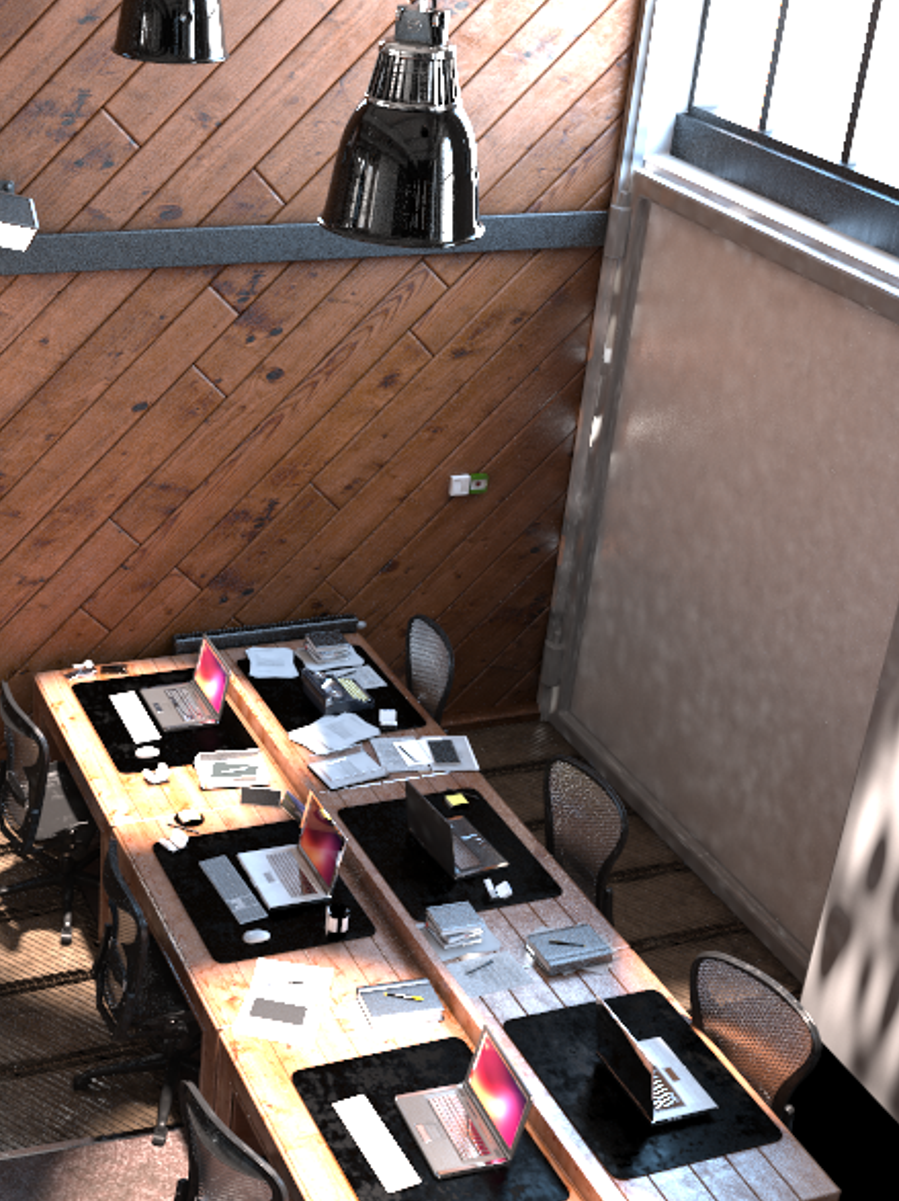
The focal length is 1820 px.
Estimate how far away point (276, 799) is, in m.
7.888
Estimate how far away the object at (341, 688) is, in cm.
878.2
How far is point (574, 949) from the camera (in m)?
7.135
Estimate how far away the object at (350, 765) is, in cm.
824.3
